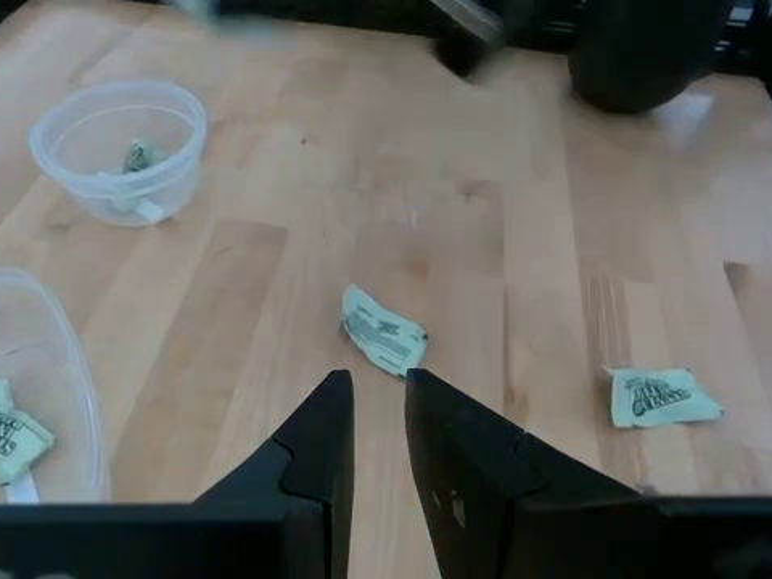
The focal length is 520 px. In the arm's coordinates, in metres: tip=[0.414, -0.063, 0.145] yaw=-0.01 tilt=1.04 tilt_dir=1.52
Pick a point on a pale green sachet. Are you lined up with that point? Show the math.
Pale green sachet: at (390, 336)
Where the gripper would land if lowered vertically: (330, 555)
Error right in the picture: about 0.033 m
Error up in the picture: about 0.111 m
Picture right, in the arm's axes = (cos(yaw), sin(yaw)) = (cos(-0.01), sin(-0.01)) = (1.000, -0.010)
Picture up, in the arm's axes = (-sin(yaw), cos(yaw)) = (0.010, 1.000)
Move = error right * picture right + error up * picture up = 0.033 * (1.000, -0.010) + 0.111 * (0.010, 1.000) = (0.034, 0.111) m
New position = tip + move = (0.414, -0.063) + (0.034, 0.111) = (0.448, 0.048) m
Distance to move = sqrt(0.034^2 + 0.111^2) = 0.116 m
Lined up (within 0.02 m)? 0.116 >= 0.02, so no
